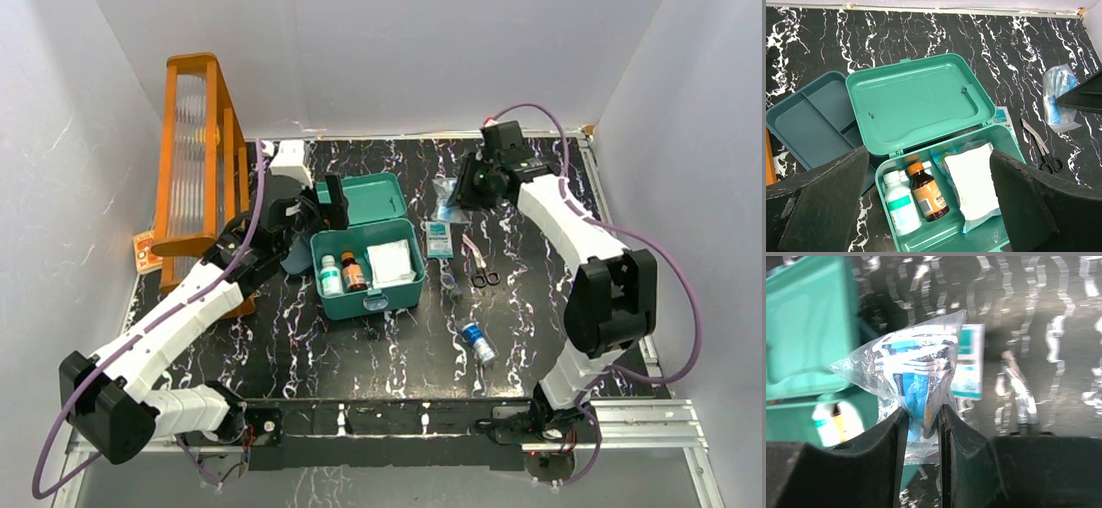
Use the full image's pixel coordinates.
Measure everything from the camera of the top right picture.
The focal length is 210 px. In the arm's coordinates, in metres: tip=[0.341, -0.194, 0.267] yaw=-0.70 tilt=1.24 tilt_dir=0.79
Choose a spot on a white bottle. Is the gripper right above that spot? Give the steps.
White bottle: at (900, 202)
Going straight down, the gripper lands at: (899, 182)
Offset right in the image ≈ 0.002 m
Offset up in the image ≈ -0.032 m
Image right, in the arm's axes = (cos(yaw), sin(yaw)) = (cos(-0.70), sin(-0.70)) = (0.765, -0.644)
Image up, in the arm's axes = (-sin(yaw), cos(yaw)) = (0.644, 0.765)
Move = offset right × image right + offset up × image up = 0.002 × (0.765, -0.644) + (-0.032) × (0.644, 0.765) = (-0.019, -0.026) m
Target = tip + move = (0.341, -0.194) + (-0.019, -0.026) = (0.322, -0.220) m
Distance to move = √((-0.019)² + (-0.026)²) = 0.032 m
Lined up (within 0.02 m)? 0.032 ≥ 0.02, so no
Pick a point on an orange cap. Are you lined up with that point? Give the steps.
Orange cap: at (915, 168)
Going straight down, the gripper lands at: (899, 182)
Offset right in the image ≈ 0.026 m
Offset up in the image ≈ 0.025 m
Image right, in the arm's axes = (cos(yaw), sin(yaw)) = (cos(-0.70), sin(-0.70)) = (0.765, -0.644)
Image up, in the arm's axes = (-sin(yaw), cos(yaw)) = (0.644, 0.765)
Move = offset right × image right + offset up × image up = 0.026 × (0.765, -0.644) + 0.025 × (0.644, 0.765) = (0.036, 0.002) m
Target = tip + move = (0.341, -0.194) + (0.036, 0.002) = (0.377, -0.192) m
Distance to move = √(0.036² + 0.002²) = 0.036 m
Lined up (within 0.02 m)? 0.036 ≥ 0.02, so no
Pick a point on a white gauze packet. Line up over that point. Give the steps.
White gauze packet: at (973, 184)
Going straight down, the gripper lands at: (899, 182)
Offset right in the image ≈ 0.125 m
Offset up in the image ≈ -0.001 m
Image right, in the arm's axes = (cos(yaw), sin(yaw)) = (cos(-0.70), sin(-0.70)) = (0.765, -0.644)
Image up, in the arm's axes = (-sin(yaw), cos(yaw)) = (0.644, 0.765)
Move = offset right × image right + offset up × image up = 0.125 × (0.765, -0.644) + (-0.001) × (0.644, 0.765) = (0.095, -0.081) m
Target = tip + move = (0.341, -0.194) + (0.095, -0.081) = (0.436, -0.275) m
Distance to move = √(0.095² + (-0.081)²) = 0.125 m
Lined up already (within 0.02 m)? 0.125 ≥ 0.02, so no
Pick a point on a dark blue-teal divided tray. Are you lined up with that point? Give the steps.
Dark blue-teal divided tray: at (808, 121)
Going straight down, the gripper lands at: (899, 182)
Offset right in the image ≈ -0.170 m
Offset up in the image ≈ 0.106 m
Image right, in the arm's axes = (cos(yaw), sin(yaw)) = (cos(-0.70), sin(-0.70)) = (0.765, -0.644)
Image up, in the arm's axes = (-sin(yaw), cos(yaw)) = (0.644, 0.765)
Move = offset right × image right + offset up × image up = -0.170 × (0.765, -0.644) + 0.106 × (0.644, 0.765) = (-0.062, 0.191) m
Target = tip + move = (0.341, -0.194) + (-0.062, 0.191) = (0.279, -0.003) m
Distance to move = √((-0.062)² + 0.191²) = 0.201 m
Lined up (within 0.02 m)? 0.201 ≥ 0.02, so no
